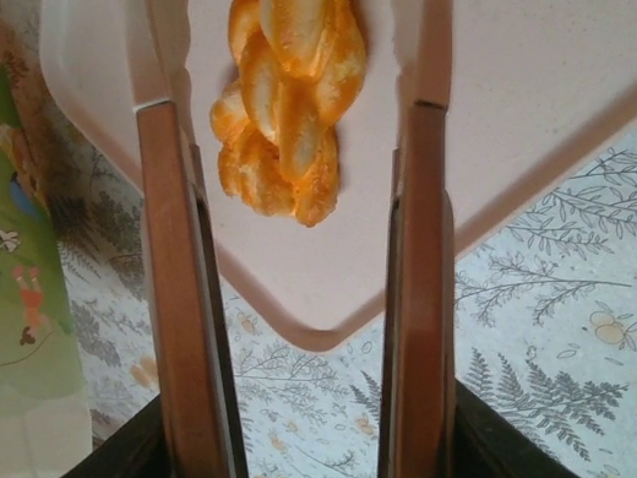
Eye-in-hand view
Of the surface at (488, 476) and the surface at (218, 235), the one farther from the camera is the surface at (218, 235).
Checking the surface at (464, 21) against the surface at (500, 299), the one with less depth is the surface at (464, 21).
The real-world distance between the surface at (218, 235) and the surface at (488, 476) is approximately 10.3 in.
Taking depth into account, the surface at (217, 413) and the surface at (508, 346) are 7.6 in apart.
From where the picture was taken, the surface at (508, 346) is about 9.0 in away.
